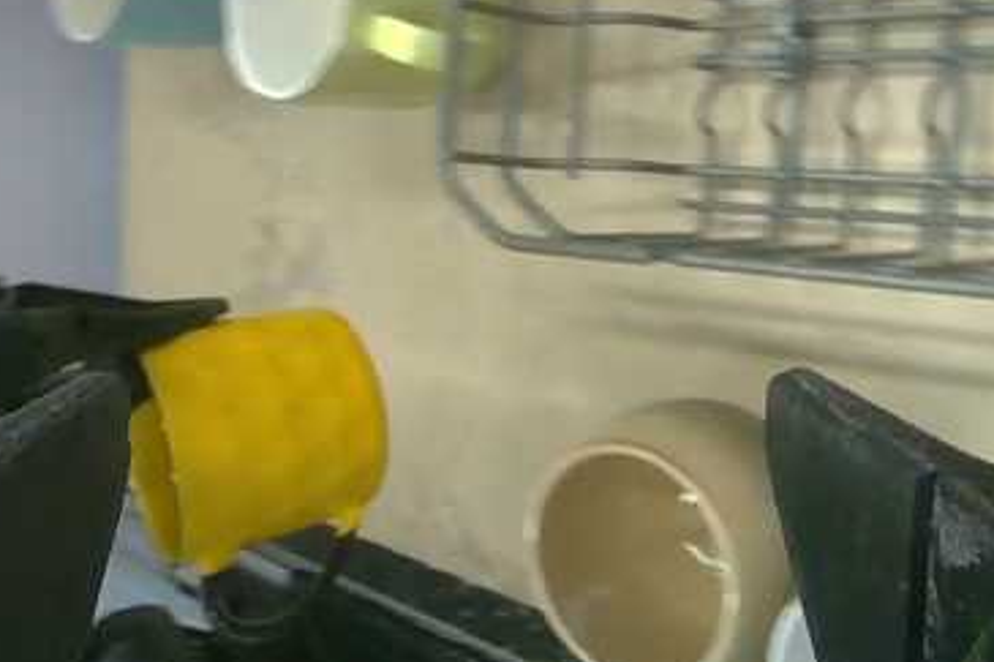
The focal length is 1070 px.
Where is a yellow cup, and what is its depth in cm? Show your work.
Position in the image: (260, 434)
Edges: (222, 323), (287, 531)
Apparent size = sqrt((287 - 222)**2 + (531 - 323)**2) = 218 px
True size ~ 8.0 cm
Distance from the camera = focal length * true size / apparent size = 1070 * 8.0 / 218 = 39.3 cm
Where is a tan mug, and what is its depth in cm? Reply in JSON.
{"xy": [657, 568], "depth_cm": 40.8}
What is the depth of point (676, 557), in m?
0.415
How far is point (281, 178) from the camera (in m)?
0.640
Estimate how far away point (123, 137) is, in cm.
77.6
